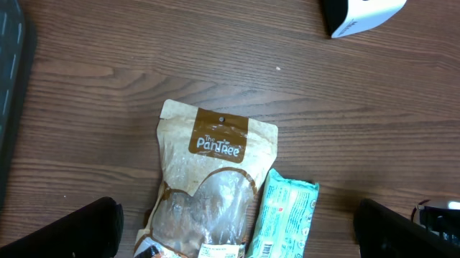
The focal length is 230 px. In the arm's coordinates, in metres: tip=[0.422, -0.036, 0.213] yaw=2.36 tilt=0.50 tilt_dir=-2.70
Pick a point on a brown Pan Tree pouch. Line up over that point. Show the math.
Brown Pan Tree pouch: at (219, 146)
Going straight down, the gripper lands at: (202, 159)
Offset right in the picture ≈ 0.021 m
Offset up in the picture ≈ 0.015 m
Picture right, in the arm's axes = (cos(yaw), sin(yaw)) = (cos(2.36), sin(2.36)) = (-0.710, 0.704)
Picture up, in the arm's axes = (-sin(yaw), cos(yaw)) = (-0.704, -0.710)
Move = offset right * picture right + offset up * picture up = 0.021 * (-0.710, 0.704) + 0.015 * (-0.704, -0.710) = (-0.025, 0.004) m
New position = tip + move = (0.422, -0.036) + (-0.025, 0.004) = (0.397, -0.032) m
Distance to move = sqrt((-0.025)^2 + 0.004^2) = 0.025 m
Lined up before the move (within 0.02 m)? 0.025 >= 0.02, so no
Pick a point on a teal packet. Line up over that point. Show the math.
Teal packet: at (283, 224)
Going straight down, the gripper lands at: (202, 159)
Offset right in the picture ≈ 0.109 m
Offset up in the picture ≈ -0.089 m
Picture right, in the arm's axes = (cos(yaw), sin(yaw)) = (cos(2.36), sin(2.36)) = (-0.710, 0.704)
Picture up, in the arm's axes = (-sin(yaw), cos(yaw)) = (-0.704, -0.710)
Move = offset right * picture right + offset up * picture up = 0.109 * (-0.710, 0.704) + (-0.089) * (-0.704, -0.710) = (-0.015, 0.140) m
New position = tip + move = (0.422, -0.036) + (-0.015, 0.140) = (0.407, 0.104) m
Distance to move = sqrt((-0.015)^2 + 0.140^2) = 0.141 m
Lined up before the move (within 0.02 m)? 0.141 >= 0.02, so no
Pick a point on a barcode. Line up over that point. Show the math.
Barcode: at (267, 246)
Going straight down, the gripper lands at: (202, 159)
Offset right in the picture ≈ 0.088 m
Offset up in the picture ≈ -0.116 m
Picture right, in the arm's axes = (cos(yaw), sin(yaw)) = (cos(2.36), sin(2.36)) = (-0.710, 0.704)
Picture up, in the arm's axes = (-sin(yaw), cos(yaw)) = (-0.704, -0.710)
Move = offset right * picture right + offset up * picture up = 0.088 * (-0.710, 0.704) + (-0.116) * (-0.704, -0.710) = (0.019, 0.144) m
New position = tip + move = (0.422, -0.036) + (0.019, 0.144) = (0.441, 0.108) m
Distance to move = sqrt(0.019^2 + 0.144^2) = 0.145 m
Lined up before the move (within 0.02 m)? 0.145 >= 0.02, so no
